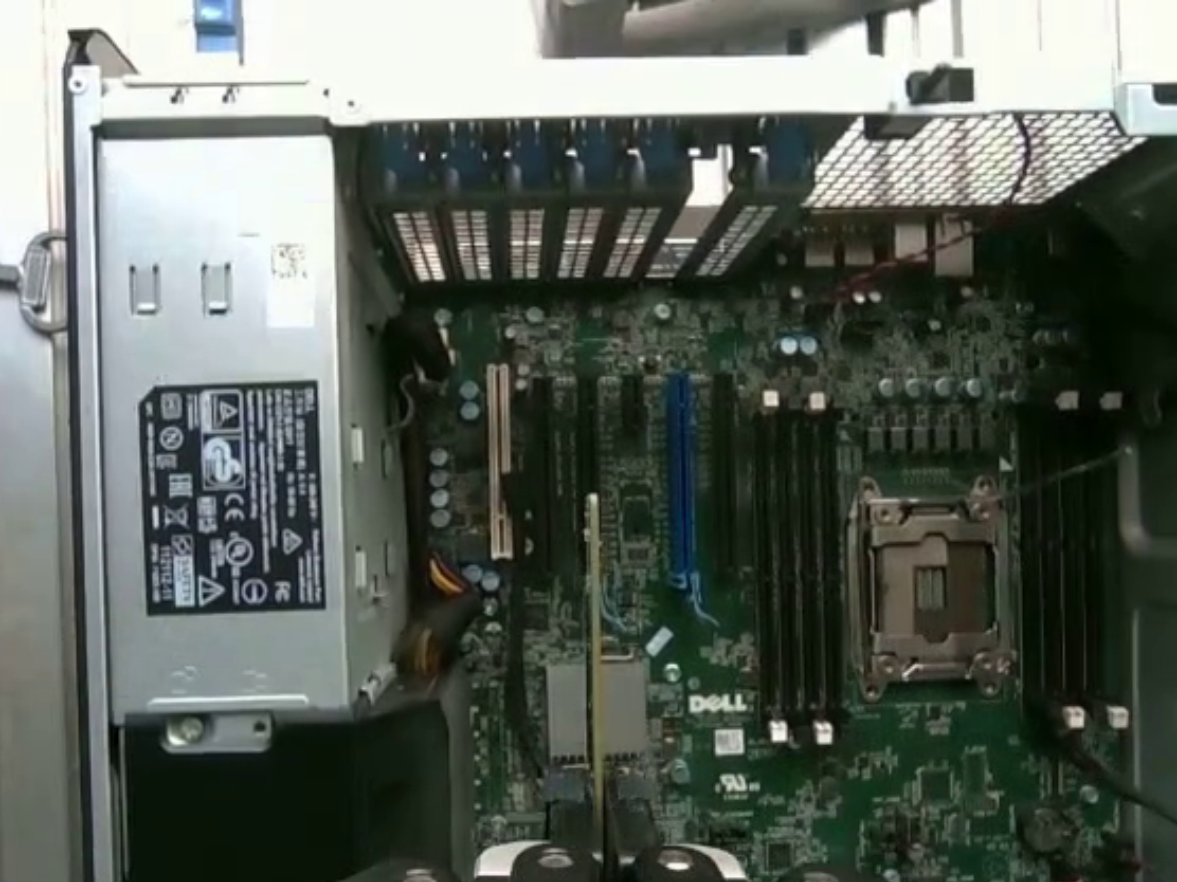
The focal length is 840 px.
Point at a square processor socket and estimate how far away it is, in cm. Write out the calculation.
Pixel: (930, 570)
Edges: (928, 499), (936, 681)
Size in pixels = sqrt((936 - 928)**2 + (681 - 499)**2) = 182 px
Actual size ~ 8.3 cm
Distance = focal length * actual size / size in pixels = 840 * 8.3 / 182 = 38.3 cm
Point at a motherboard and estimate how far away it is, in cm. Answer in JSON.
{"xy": [849, 485], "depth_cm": 38.4}
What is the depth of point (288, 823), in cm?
23.3
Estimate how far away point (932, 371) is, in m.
0.385
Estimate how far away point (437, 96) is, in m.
0.228
